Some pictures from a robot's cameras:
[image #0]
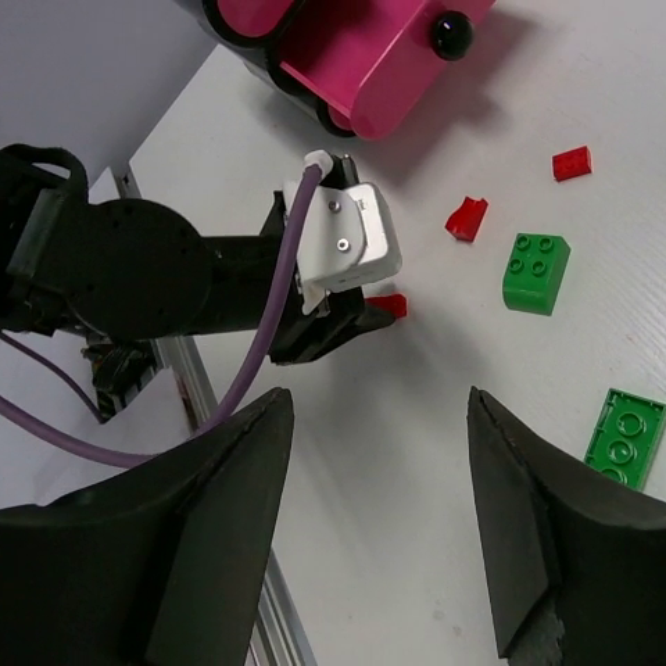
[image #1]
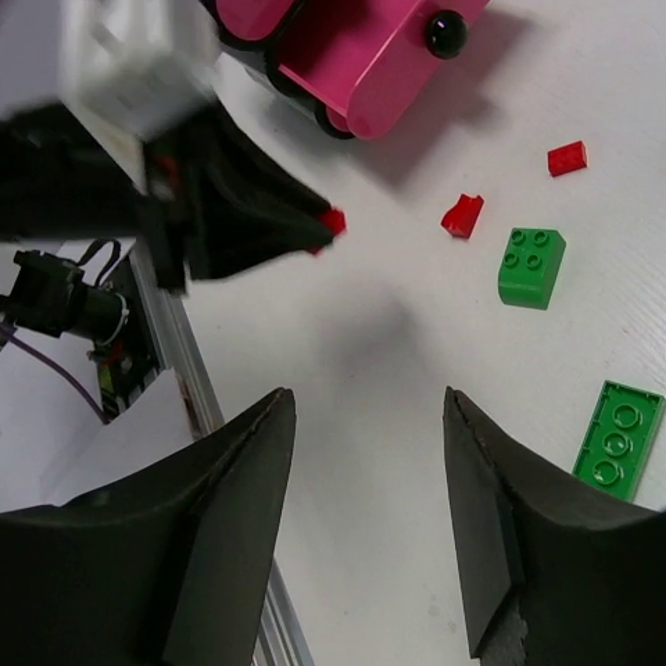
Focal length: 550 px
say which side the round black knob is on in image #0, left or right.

right

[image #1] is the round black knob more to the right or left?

right

